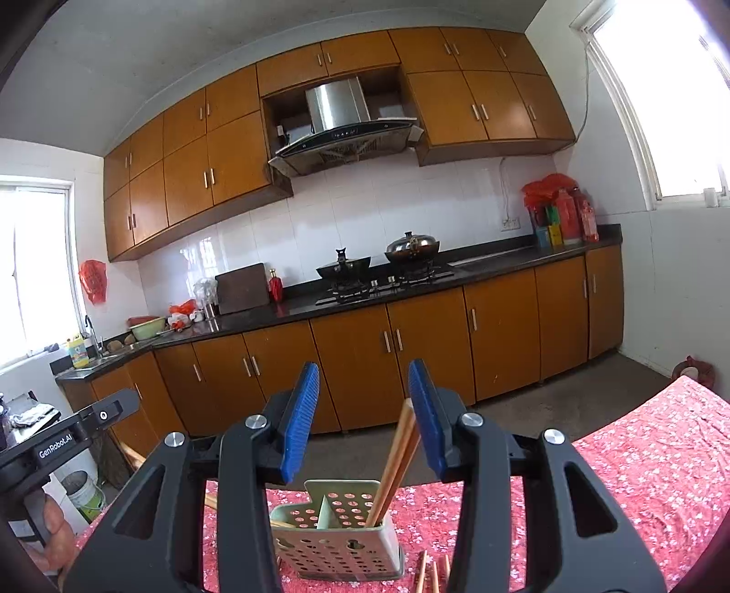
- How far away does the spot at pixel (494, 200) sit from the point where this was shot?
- 1.75 m
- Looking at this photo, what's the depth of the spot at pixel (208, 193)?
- 1.47 m
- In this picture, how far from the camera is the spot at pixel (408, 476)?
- 1.05 m
